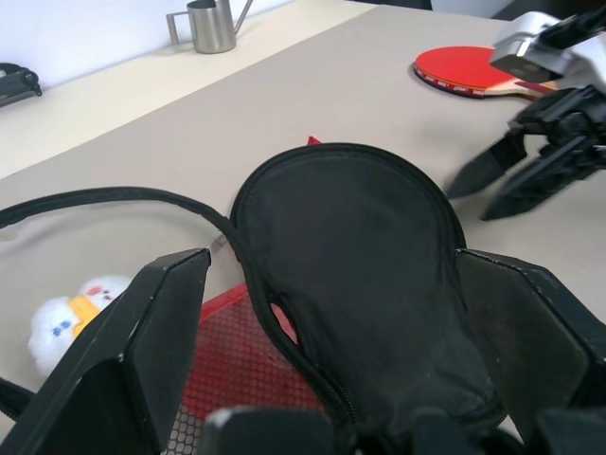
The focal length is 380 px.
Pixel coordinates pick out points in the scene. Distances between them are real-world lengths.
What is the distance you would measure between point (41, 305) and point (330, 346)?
0.647 feet

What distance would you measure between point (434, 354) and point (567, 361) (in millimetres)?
166

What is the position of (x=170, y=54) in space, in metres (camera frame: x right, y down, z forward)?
(-0.225, -0.302, 0.638)

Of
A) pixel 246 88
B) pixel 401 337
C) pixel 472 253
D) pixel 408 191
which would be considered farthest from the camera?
pixel 246 88

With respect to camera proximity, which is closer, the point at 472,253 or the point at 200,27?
the point at 472,253

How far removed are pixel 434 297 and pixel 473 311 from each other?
157 millimetres

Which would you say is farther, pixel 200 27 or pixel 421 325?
pixel 200 27

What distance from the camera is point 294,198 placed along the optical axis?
315 millimetres

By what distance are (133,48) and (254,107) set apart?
1.094ft

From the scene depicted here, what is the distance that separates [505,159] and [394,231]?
113mm

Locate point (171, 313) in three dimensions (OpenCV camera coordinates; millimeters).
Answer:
(-26, 16, 74)

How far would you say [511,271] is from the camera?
3.07 inches

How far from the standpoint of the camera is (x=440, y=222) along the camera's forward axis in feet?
0.922

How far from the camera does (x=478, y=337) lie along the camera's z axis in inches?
3.56

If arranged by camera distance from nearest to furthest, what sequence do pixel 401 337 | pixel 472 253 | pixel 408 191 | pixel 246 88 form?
pixel 472 253 < pixel 401 337 < pixel 408 191 < pixel 246 88

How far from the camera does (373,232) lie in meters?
0.287

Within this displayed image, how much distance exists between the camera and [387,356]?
0.218m

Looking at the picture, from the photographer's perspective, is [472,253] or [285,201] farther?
[285,201]

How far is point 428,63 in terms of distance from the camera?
514mm

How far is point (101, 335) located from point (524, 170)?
260mm

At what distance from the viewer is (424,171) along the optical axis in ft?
1.128

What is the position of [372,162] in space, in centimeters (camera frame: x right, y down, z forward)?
(6.3, -6.1, 33.9)

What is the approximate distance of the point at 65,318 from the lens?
0.730 ft
